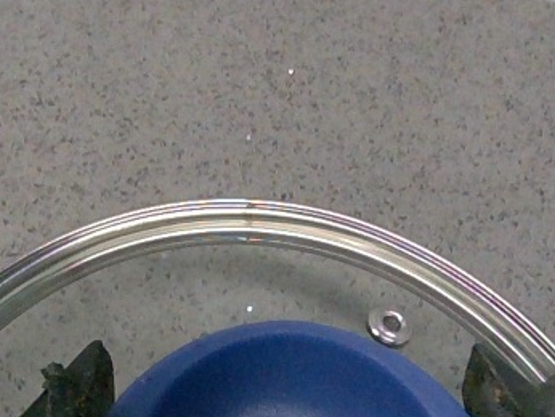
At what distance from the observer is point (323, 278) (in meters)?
0.22

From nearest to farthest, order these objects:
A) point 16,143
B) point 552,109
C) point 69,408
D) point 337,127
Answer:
point 69,408, point 16,143, point 337,127, point 552,109

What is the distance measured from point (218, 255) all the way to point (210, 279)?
0.01 metres

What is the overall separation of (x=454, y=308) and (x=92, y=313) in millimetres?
113

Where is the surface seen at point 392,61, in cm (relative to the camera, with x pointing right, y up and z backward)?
(5.2, 6.7, -30.3)

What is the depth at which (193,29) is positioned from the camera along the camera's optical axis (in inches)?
11.78

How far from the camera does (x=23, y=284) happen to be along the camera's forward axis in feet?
0.47

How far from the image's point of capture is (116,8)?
0.994 ft

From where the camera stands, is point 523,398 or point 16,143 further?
point 16,143

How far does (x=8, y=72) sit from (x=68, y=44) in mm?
30

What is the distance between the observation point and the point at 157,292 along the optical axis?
0.687 feet

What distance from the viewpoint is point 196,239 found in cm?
15.6

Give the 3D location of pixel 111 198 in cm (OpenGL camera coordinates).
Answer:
(-6.1, 0.4, -23.2)

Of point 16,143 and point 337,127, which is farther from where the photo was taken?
point 337,127

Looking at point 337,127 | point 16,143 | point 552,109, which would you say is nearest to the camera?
point 16,143

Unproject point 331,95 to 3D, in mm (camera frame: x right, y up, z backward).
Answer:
(23, 48, -282)

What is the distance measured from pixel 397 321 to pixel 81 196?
120mm

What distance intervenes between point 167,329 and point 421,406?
12.6 cm

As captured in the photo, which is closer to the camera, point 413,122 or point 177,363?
point 177,363

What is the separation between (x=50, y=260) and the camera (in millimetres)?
147

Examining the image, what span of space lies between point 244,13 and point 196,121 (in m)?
0.08

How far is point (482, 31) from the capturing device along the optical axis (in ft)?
1.07

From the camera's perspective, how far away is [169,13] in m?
0.30
